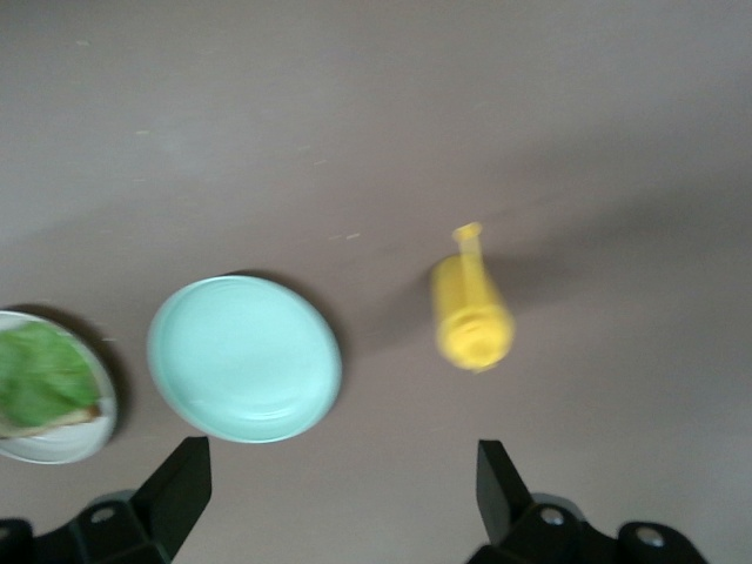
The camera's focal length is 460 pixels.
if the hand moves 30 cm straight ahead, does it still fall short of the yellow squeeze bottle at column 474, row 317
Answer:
Nope.
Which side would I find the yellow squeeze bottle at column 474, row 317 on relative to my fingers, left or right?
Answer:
Right, I think.
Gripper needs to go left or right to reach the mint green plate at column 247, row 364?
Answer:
I'm going with left.
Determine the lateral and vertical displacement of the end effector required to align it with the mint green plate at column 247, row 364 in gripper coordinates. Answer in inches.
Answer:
You'd move 5.2 in to the left and 2.7 in down.
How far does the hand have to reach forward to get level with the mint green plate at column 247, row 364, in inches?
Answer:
Approx. 13.1 in.
